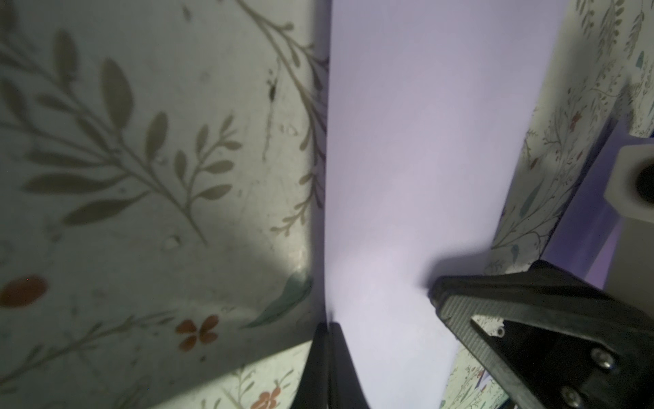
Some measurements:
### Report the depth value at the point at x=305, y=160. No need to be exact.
3 in

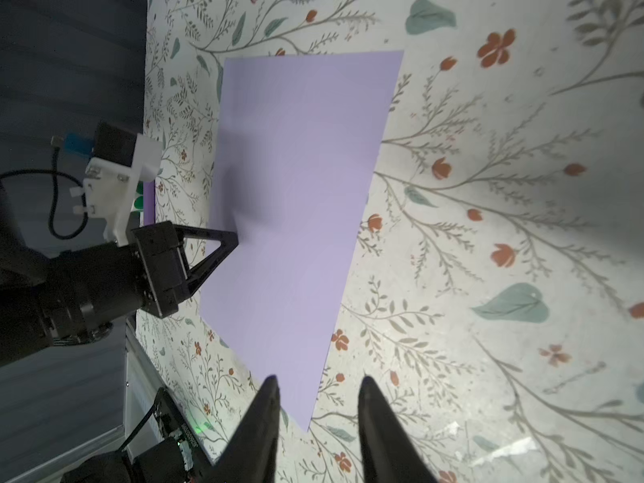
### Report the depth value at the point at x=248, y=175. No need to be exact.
11 in

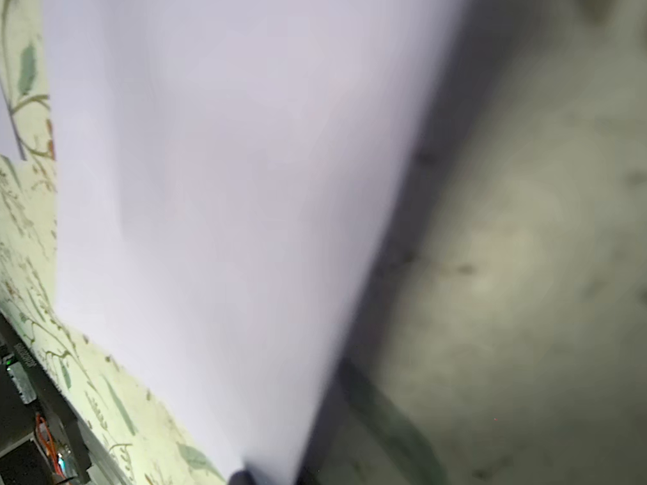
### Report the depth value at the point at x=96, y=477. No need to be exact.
12 in

